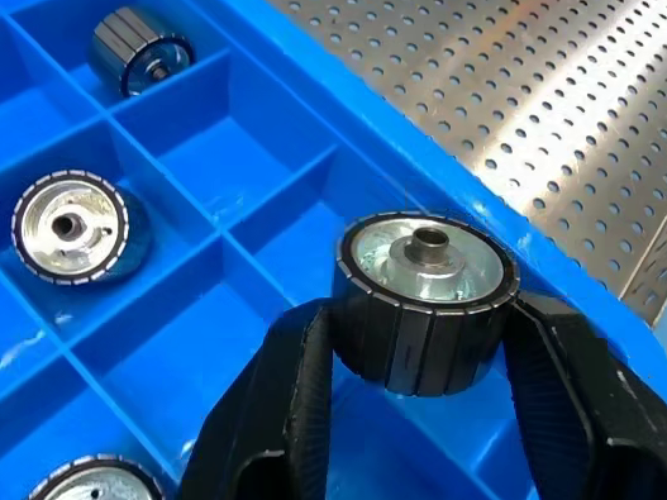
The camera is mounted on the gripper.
[request] Before I do anything, I need to know how wide the metal roller at pixel (424,284) is. Give it in millimetres.
[reply] ~32 mm.
[request] Find which of the blue tray and the metal roller at pixel (424,284) lies farther from the camera.
[reply] The blue tray.
